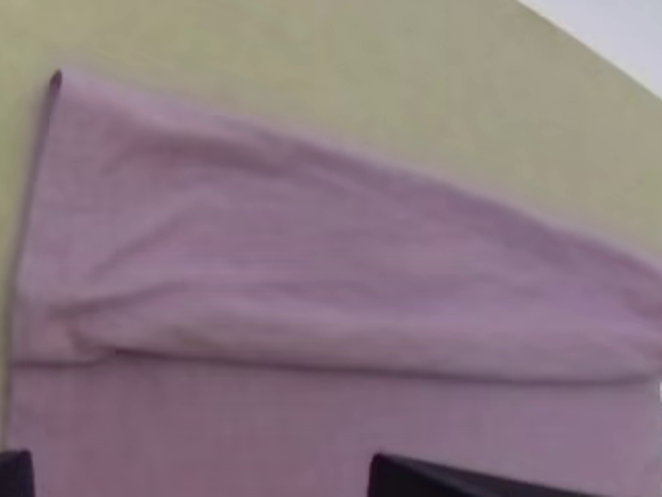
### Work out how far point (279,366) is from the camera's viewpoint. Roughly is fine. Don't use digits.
thirty centimetres

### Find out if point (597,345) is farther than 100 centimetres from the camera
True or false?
false

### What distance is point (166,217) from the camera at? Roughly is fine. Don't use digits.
thirty centimetres

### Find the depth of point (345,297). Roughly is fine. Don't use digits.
thirty-four centimetres

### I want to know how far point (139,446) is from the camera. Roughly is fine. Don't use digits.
twenty-five centimetres

